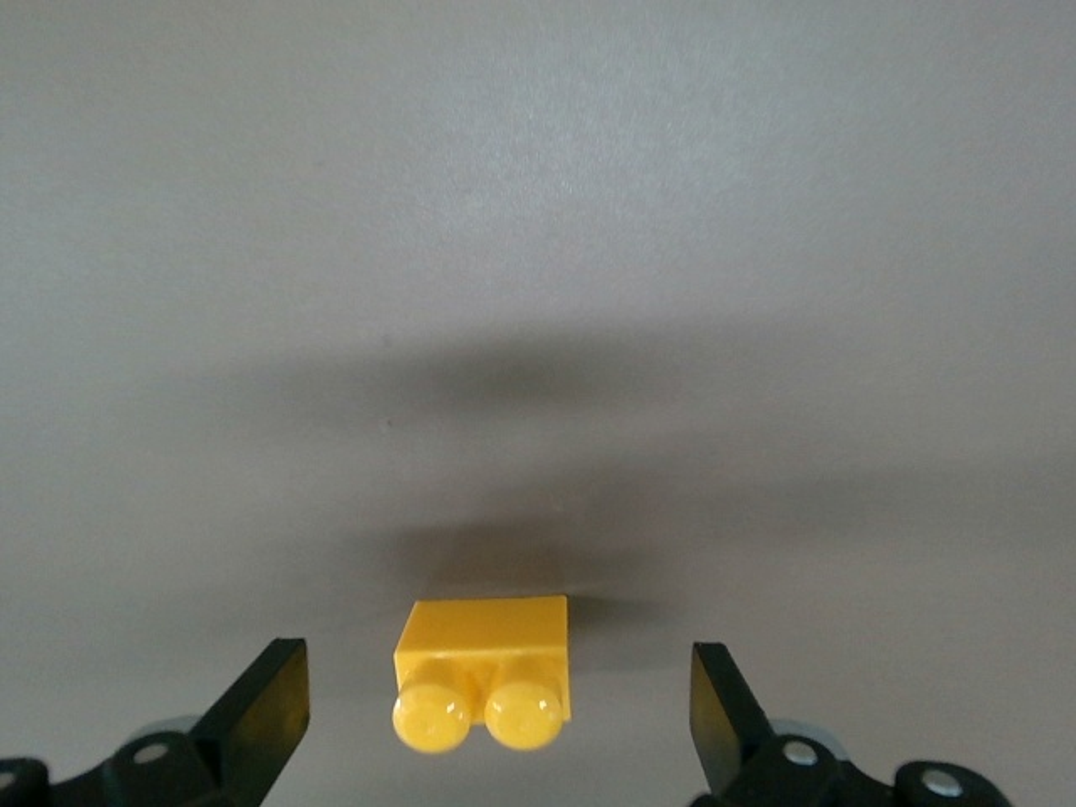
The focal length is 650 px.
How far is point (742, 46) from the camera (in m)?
0.218
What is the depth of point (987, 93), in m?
0.221
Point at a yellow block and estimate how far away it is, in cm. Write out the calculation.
Pixel: (476, 659)
Edge pixels: (397, 677), (567, 671)
Span in the image = sqrt((567 - 397)^2 + (677 - 671)^2) = 170 px
True span ≈ 6.1 cm
Distance = focal length * true span / span in the image = 650 * 6.1 / 170 = 23.3 cm
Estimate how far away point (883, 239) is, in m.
0.233
